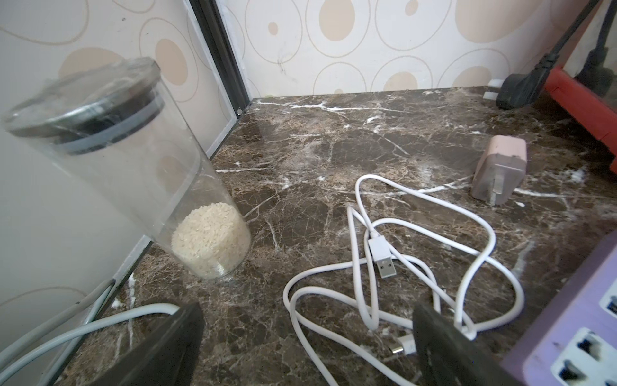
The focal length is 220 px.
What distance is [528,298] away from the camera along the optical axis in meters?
0.150

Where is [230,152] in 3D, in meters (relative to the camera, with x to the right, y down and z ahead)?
(-0.114, -0.057, 0.328)

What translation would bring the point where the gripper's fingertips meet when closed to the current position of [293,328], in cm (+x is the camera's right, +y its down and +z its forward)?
(-0.9, 4.6, 6.8)

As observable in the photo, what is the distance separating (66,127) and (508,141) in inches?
11.84

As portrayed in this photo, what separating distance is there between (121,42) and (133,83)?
0.255 metres

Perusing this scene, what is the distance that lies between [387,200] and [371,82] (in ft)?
0.890

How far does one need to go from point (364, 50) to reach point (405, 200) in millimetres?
282

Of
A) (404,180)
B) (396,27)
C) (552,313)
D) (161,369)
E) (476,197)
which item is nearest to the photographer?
(161,369)

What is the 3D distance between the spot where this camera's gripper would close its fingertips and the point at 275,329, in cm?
8.7

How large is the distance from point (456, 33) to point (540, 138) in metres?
0.195

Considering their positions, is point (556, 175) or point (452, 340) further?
point (556, 175)

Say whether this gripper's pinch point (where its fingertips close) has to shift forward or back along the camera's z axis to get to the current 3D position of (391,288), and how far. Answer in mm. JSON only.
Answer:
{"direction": "forward", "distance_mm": 75}

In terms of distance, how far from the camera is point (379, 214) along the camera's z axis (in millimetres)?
215

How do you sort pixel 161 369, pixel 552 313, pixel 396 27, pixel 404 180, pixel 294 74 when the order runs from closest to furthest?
pixel 161 369 < pixel 552 313 < pixel 404 180 < pixel 396 27 < pixel 294 74

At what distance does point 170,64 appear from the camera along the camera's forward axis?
332 mm

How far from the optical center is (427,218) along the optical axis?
20.3 cm

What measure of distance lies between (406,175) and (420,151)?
0.141 ft

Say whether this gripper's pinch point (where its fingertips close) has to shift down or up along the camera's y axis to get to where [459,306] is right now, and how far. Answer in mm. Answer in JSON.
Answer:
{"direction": "down", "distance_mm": 18}

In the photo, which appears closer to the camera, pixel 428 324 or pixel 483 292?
pixel 428 324

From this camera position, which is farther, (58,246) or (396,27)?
(396,27)

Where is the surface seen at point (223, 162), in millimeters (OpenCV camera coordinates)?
(-120, -41, 314)

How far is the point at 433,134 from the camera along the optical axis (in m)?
0.276

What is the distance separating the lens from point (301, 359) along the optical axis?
0.150 m

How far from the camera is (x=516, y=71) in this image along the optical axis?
34.3 cm

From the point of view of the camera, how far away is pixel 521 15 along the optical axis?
0.992ft

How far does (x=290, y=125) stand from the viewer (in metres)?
0.348

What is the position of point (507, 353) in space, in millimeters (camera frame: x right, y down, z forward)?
(125, 93, 133)
